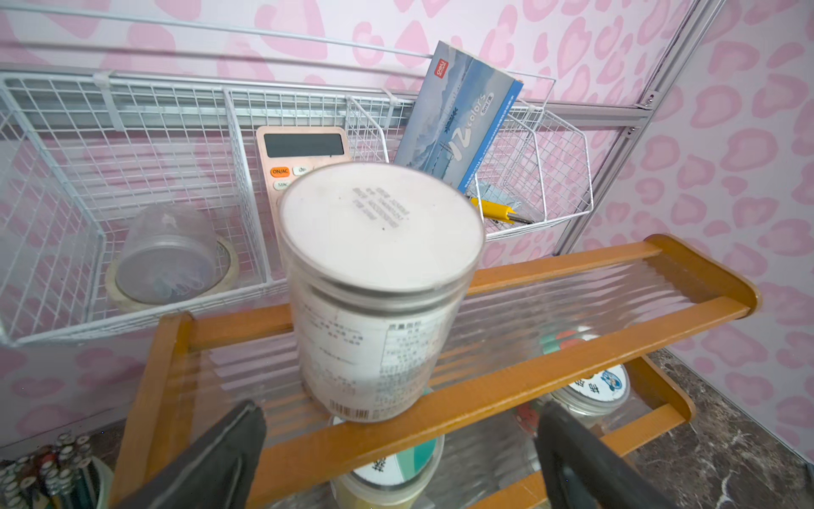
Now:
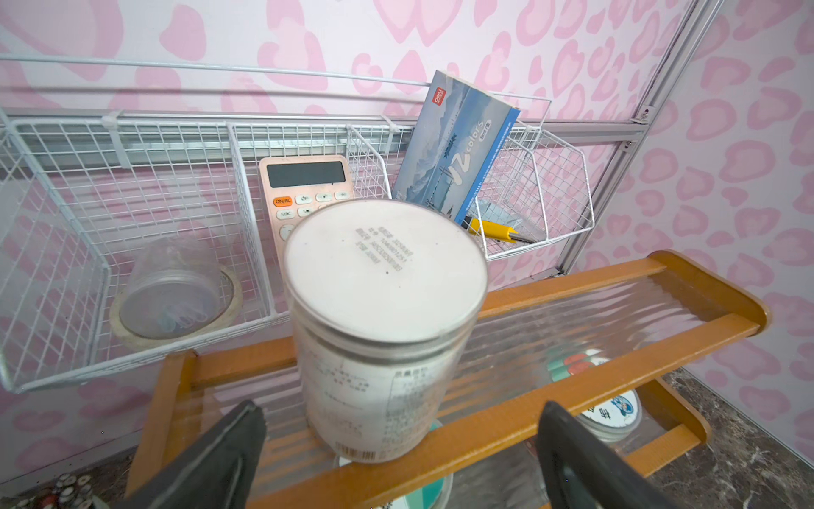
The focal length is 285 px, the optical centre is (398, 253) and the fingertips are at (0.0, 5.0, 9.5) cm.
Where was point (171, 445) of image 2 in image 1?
[167, 401]
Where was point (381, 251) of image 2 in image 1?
[378, 209]
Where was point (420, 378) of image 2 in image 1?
[414, 334]
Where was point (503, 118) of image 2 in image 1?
[505, 91]
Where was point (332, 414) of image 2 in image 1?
[326, 370]
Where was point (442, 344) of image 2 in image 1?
[436, 297]
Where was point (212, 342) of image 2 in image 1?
[208, 307]
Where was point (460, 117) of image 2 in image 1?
[462, 90]
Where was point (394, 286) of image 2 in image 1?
[390, 241]
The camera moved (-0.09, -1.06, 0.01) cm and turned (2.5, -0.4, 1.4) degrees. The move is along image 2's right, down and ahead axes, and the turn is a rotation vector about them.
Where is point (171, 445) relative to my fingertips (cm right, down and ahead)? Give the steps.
Same point in image 1: (167, 401)
Lens distortion: small, but non-square pixels can throw off triangulation
Estimated depth ~ 13.4 cm
Right of the camera ~ -10.7 cm
Down from the camera ~ 8.5 cm
From the fingertips = (right, down, depth) - fingertips = (-10.7, 8.5, 13.4) - (0.0, 5.0, 9.5) = (-10.7, 3.5, 3.9) cm
Between the fingers? no
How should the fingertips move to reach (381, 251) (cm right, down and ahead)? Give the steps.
Same point in image 1: (378, 209)
Lens distortion: small, but non-square pixels can throw off triangulation
Estimated depth ~ 11.7 cm
Right of the camera = (x - centre x) * depth / focal length = (381 - 398) * 11.7 / 285 = -0.7 cm
Down from the camera = (y - centre y) * depth / focal length = (251 - 253) * 11.7 / 285 = -0.1 cm
From the fingertips = (right, down, depth) - fingertips = (-0.7, -0.1, 11.7) - (0.0, 5.0, 9.5) = (-0.7, -5.1, 2.2) cm
Between the fingers? no
